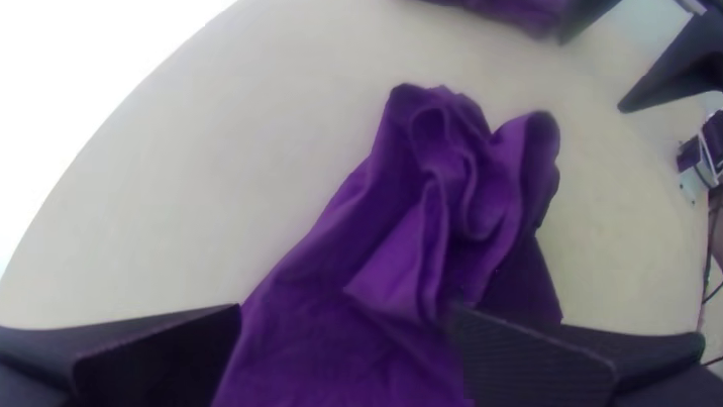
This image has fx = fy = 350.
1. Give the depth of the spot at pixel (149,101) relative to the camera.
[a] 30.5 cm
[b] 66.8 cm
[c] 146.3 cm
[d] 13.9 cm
[a] 30.5 cm
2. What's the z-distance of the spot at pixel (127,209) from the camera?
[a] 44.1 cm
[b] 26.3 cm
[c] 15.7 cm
[b] 26.3 cm
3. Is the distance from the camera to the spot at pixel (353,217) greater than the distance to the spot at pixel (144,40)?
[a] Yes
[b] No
[b] No
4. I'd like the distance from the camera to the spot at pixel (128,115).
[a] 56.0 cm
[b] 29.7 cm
[b] 29.7 cm
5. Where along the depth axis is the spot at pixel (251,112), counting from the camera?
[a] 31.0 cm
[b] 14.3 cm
[a] 31.0 cm
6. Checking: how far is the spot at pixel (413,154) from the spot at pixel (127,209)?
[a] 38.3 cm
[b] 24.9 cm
[b] 24.9 cm
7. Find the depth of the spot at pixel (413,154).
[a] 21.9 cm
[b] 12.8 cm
[a] 21.9 cm
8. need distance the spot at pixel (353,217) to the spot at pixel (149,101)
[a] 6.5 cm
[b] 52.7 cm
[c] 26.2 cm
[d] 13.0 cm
[c] 26.2 cm
